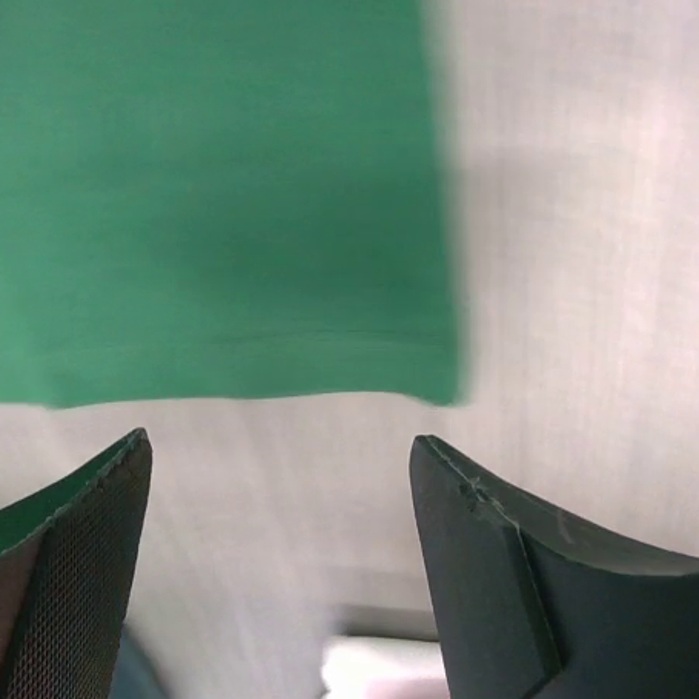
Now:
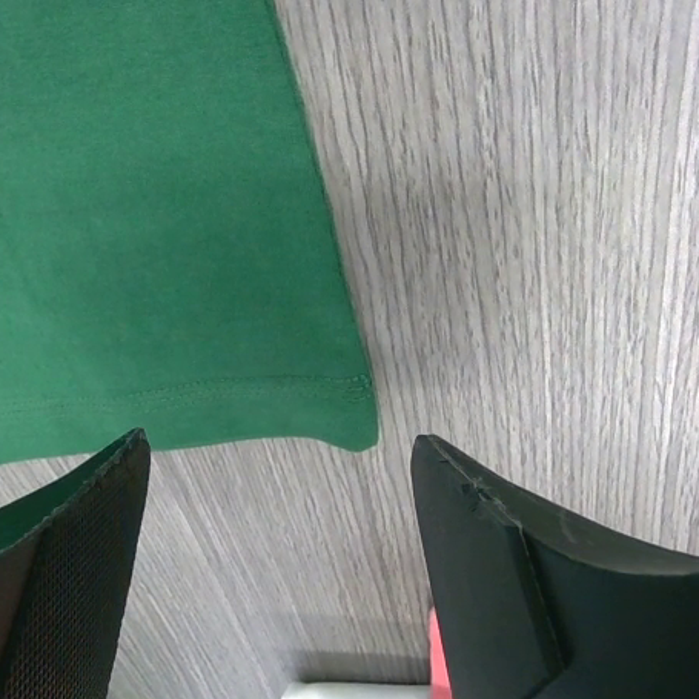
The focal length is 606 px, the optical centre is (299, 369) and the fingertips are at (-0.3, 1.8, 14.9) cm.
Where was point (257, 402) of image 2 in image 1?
[348, 355]
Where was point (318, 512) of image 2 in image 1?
[390, 468]
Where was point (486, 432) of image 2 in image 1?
[567, 398]
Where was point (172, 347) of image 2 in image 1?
[274, 298]
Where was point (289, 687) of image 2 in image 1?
[334, 639]
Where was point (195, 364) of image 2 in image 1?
[294, 315]
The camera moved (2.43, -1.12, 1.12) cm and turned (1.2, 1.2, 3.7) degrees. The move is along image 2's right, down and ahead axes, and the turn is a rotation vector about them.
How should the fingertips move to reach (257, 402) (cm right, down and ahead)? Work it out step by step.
In image 1: (348, 355)
Lens distortion: small
Corrected for the turn = (348, 355) rotated by (-1.2, -1.2, -3.7) degrees = (335, 365)
Shift in x = 335 - 257 = 78 px
Pixels from centre = 335 - 299 = 36 px
Depth = (focal length · move right - pixels from centre · move ahead) / shift = (606 · 2.43 - 36 · 1.12) / 78 = (1472.58 - 40.32) / 78 = 1432.26 / 78 = 18.4 cm
Right of the camera = (x - centre x) · depth / focal length = (257 - 299) · 18.4 / 606 = -1.3 cm
Down from the camera = (y - centre y) · depth / focal length = (402 - 369) · 18.4 / 606 = 1.0 cm
From the fingertips = (right, down, depth) - fingertips = (-1.3, 1.0, 18.4) - (-0.3, 1.8, 14.9) = (-1.0, -0.8, 3.5) cm
Would closing now pinch that exact spot? no
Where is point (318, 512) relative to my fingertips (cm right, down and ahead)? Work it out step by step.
In image 1: (390, 468)
Lens distortion: small
Corrected for the turn = (390, 468) rotated by (-1.2, -1.2, -3.7) degrees = (384, 475)
Shift in x = 384 - 318 = 66 px
Pixels from centre = 384 - 299 = 85 px
Depth = (focal length · move right - pixels from centre · move ahead) / shift = (606 · 2.43 - 85 · 1.12) / 66 = (1472.58 - 95.2) / 66 = 1377.38 / 66 = 20.9 cm
Right of the camera = (x - centre x) · depth / focal length = (318 - 299) · 20.9 / 606 = 0.7 cm
Down from the camera = (y - centre y) · depth / focal length = (512 - 369) · 20.9 / 606 = 4.9 cm
From the fingertips = (right, down, depth) - fingertips = (0.7, 4.9, 20.9) - (-0.3, 1.8, 14.9) = (1.0, 3.1, 6.0) cm
Would closing now pinch that exact spot? no
